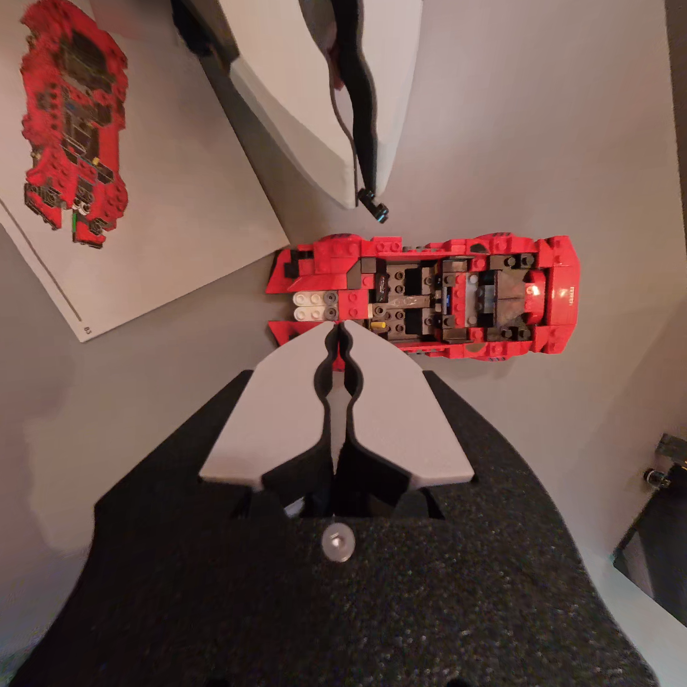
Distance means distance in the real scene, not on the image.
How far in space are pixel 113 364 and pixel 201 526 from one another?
150mm

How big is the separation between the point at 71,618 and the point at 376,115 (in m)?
0.140

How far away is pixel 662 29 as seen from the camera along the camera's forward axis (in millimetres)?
177

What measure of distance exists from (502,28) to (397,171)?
0.328ft

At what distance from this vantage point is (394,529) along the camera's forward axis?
51 millimetres

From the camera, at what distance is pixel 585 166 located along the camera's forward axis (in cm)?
18.3

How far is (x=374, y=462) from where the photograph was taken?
0.223 ft

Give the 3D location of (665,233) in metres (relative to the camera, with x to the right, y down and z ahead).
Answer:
(0.220, -0.075, 0.197)

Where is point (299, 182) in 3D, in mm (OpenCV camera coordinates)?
(-25, -91, 162)

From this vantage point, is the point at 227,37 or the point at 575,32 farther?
the point at 575,32

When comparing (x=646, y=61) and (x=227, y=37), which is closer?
(x=227, y=37)

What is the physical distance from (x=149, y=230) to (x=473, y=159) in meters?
0.190

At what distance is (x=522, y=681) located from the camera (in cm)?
3.7

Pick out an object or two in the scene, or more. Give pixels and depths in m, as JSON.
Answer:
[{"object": "instruction sheet", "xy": [167, 242], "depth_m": 0.157}, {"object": "grey table", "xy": [519, 129], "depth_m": 0.175}]

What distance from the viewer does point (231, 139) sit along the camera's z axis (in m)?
0.155

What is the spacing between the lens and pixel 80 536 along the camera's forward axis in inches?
6.80

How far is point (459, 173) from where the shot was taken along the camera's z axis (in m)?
0.174

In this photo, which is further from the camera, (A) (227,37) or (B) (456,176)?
(B) (456,176)
